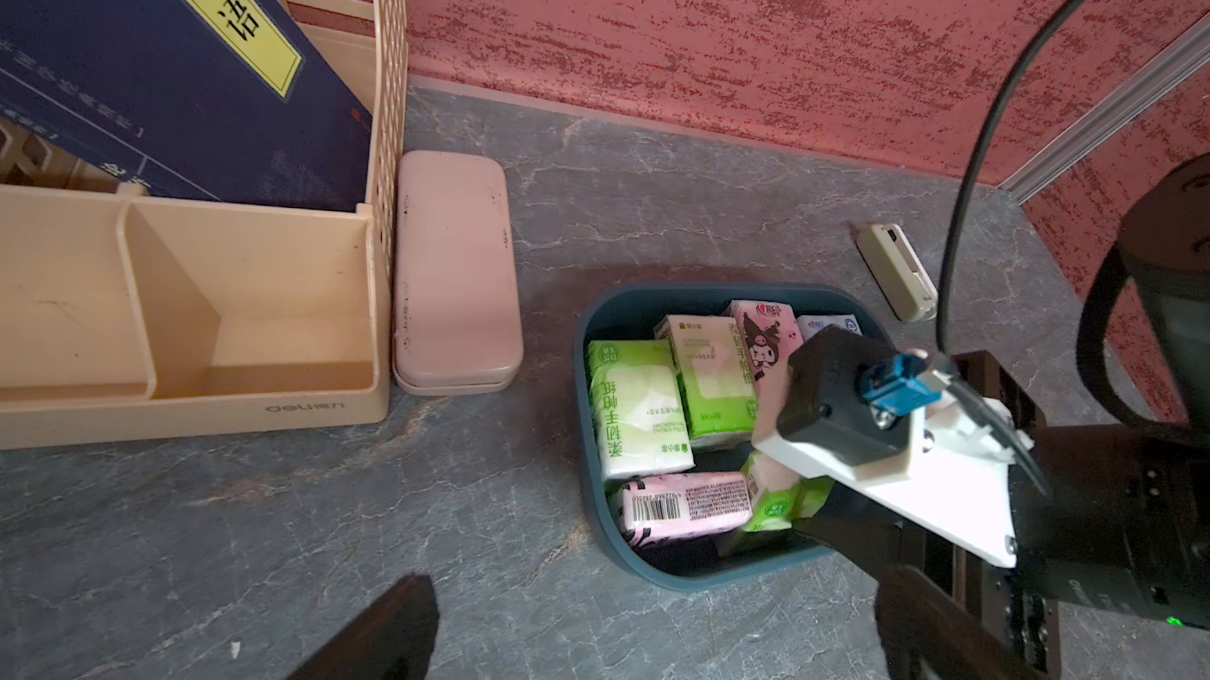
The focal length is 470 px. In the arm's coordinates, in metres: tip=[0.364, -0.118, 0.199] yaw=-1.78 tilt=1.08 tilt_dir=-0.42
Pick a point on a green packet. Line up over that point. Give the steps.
Green packet: at (715, 384)
Spot straight below the gripper: (531, 628)
Error right in the picture: about 0.084 m
Error up in the picture: about 0.118 m
Picture right, in the arm's axes = (cos(yaw), sin(yaw)) = (cos(-1.78), sin(-1.78)) = (-0.208, -0.978)
Picture up, in the arm's axes = (-sin(yaw), cos(yaw)) = (0.978, -0.208)
Move = error right * picture right + error up * picture up = 0.084 * (-0.208, -0.978) + 0.118 * (0.978, -0.208) = (0.098, -0.107) m
New position = tip + move = (0.364, -0.118) + (0.098, -0.107) = (0.462, -0.225) m
Distance to move = sqrt(0.098^2 + (-0.107)^2) = 0.145 m
Already lined up (within 0.02 m)? 0.145 >= 0.02, so no
